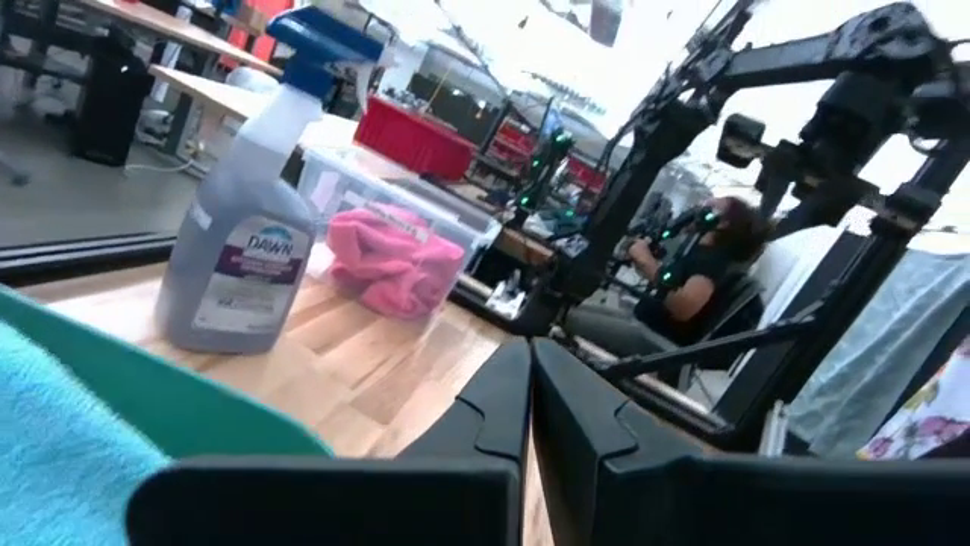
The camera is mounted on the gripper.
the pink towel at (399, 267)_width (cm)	16
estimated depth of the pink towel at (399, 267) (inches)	24
